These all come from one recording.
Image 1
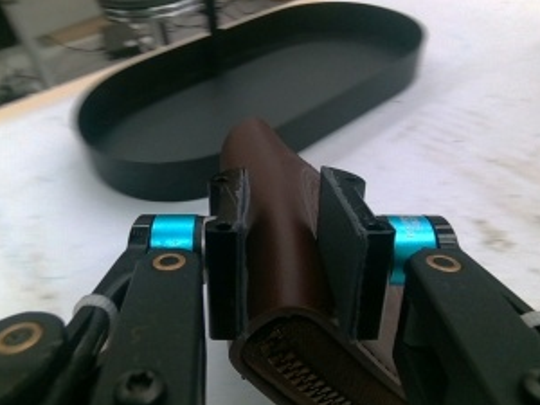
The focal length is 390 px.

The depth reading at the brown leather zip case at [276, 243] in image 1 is 11 cm.
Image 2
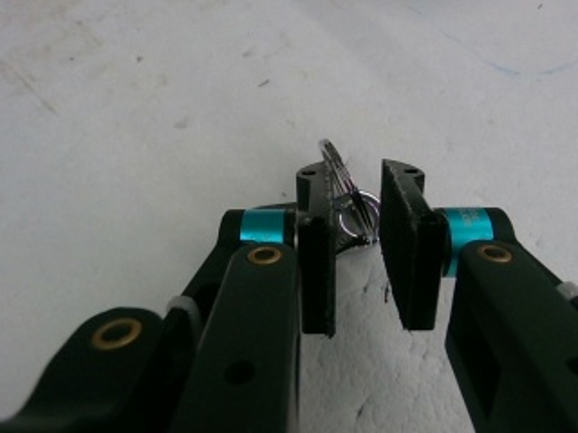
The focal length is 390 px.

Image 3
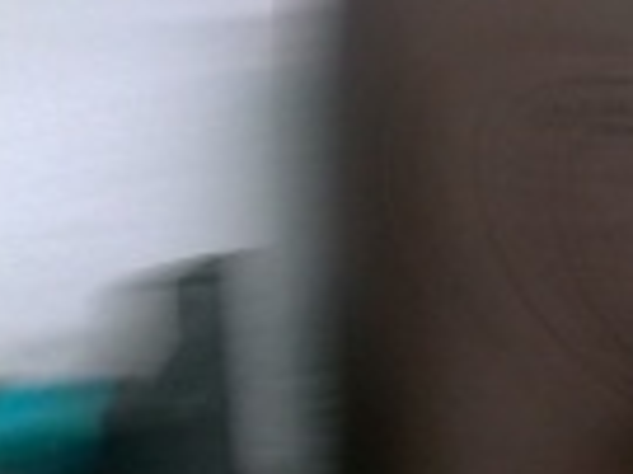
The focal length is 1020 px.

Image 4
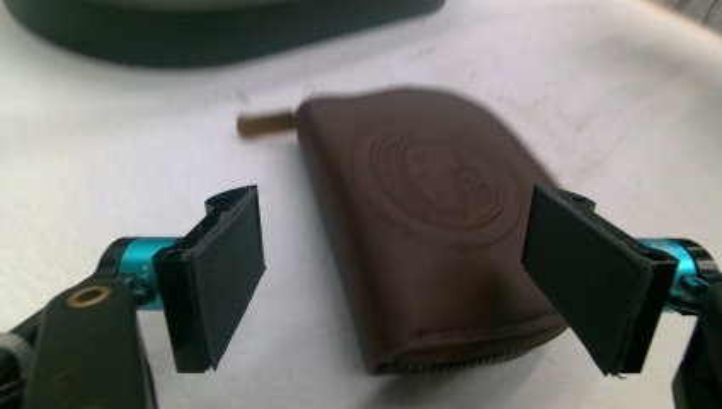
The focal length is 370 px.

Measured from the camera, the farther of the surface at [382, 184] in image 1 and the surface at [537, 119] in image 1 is the surface at [537, 119] in image 1.
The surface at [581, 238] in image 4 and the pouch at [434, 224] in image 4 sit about 3 cm from each other.
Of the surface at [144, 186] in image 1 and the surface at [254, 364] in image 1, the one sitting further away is the surface at [144, 186] in image 1.
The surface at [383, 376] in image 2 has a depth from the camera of 11 cm.
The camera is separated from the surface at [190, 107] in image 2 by 14 cm.
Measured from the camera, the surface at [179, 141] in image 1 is 28 cm away.
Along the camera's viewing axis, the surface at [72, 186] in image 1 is 25 cm out.
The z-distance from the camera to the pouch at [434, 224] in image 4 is 10 cm.
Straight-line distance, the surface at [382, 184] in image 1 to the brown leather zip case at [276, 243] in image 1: 15 cm.
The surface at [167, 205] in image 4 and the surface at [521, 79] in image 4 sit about 22 cm from each other.
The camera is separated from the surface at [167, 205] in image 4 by 13 cm.
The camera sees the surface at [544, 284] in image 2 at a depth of 6 cm.
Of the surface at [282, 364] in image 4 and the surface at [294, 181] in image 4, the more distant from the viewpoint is the surface at [294, 181] in image 4.
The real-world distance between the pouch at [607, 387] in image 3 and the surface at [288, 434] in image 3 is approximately 3 cm.
